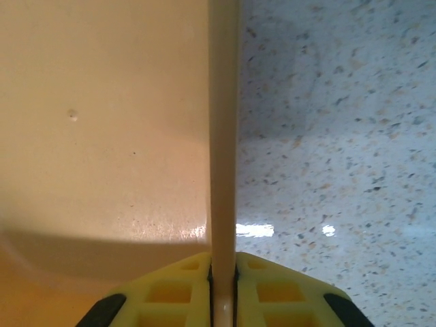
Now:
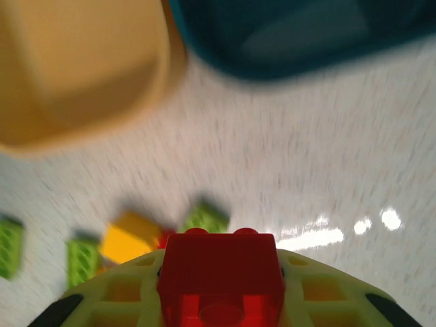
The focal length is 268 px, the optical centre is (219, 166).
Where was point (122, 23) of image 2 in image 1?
[130, 195]
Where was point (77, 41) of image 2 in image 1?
[53, 186]
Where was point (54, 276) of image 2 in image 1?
out of view
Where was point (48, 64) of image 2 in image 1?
[1, 193]
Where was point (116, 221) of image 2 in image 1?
out of view
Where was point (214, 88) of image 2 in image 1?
hidden
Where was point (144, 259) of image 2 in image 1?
on the gripper
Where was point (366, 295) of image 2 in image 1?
on the gripper
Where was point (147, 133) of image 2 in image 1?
hidden
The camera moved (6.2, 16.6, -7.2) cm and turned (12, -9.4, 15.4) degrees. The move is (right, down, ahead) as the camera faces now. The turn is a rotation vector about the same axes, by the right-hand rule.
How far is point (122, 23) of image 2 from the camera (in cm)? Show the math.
Match in image 1: (130, 195)
Lens distortion: small
Without the rotation = (130, 195) rotated by (-12, 9.4, -15.4) degrees = (191, 269)
Parallax in y = 269 - 23 = 246 px
Pixels from centre = 269 - 166 = 103 px
Depth = (focal length × move down - pixels from centre × move ahead) / parallax = (268 × 16.6 - 103 × (-7.2)) / 246 = (4448.8 - (-741.6)) / 246 = 5190.4 / 246 = 21.1 cm
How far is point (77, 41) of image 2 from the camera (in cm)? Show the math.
Match in image 1: (53, 186)
Lens distortion: small
Without the rotation = (53, 186) rotated by (-12, 9.4, -15.4) degrees = (119, 277)
Parallax in y = 277 - 41 = 236 px
Pixels from centre = 277 - 166 = 111 px
Depth = (focal length × move down - pixels from centre × move ahead) / parallax = (268 × 16.6 - 111 × (-7.2)) / 236 = (4448.8 - (-799.2)) / 236 = 5248 / 236 = 22.2 cm
